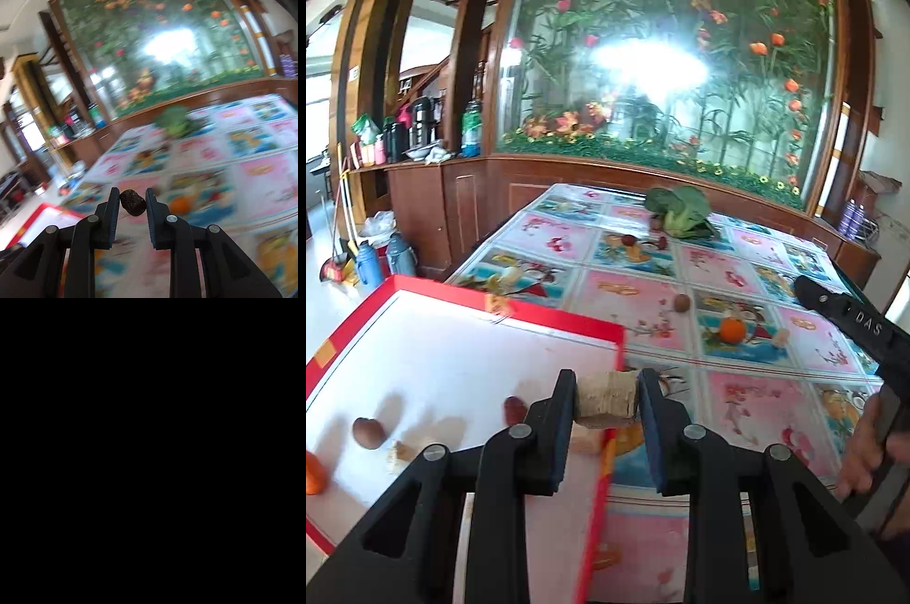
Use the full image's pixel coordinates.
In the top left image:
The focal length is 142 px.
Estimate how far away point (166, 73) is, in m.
1.134
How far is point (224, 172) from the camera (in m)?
0.226
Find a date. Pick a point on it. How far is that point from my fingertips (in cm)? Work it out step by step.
Where the fingertips would meet: pixel (133, 193), depth ≈ 12.9 cm
Date: pixel (132, 205), depth ≈ 11.2 cm
Forward = object depth - fingertip depth = 11.2 - 12.9 = -1.7 cm
Right of the fingertips ≈ 0.0 cm
Down from the fingertips ≈ 0.6 cm
Total distance = √(forward² + right² + down²) = √((-1.7)² + 0.0² + 0.6²) = 1.8 cm
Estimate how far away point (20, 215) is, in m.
2.182
